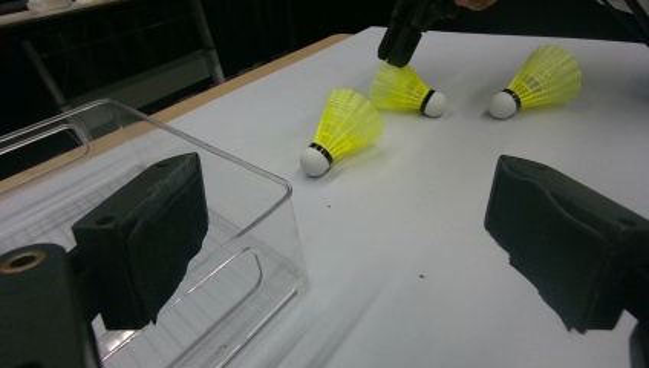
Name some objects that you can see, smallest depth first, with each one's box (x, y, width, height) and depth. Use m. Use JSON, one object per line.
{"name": "clear plastic container", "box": [0, 100, 308, 268], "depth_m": 0.161}
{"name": "yellow badminton shuttlecock", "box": [300, 89, 83, 87], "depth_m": 0.305}
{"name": "yellow badminton shuttlecock", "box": [488, 44, 94, 76], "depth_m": 0.338}
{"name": "yellow badminton shuttlecock", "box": [369, 63, 78, 54], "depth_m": 0.377}

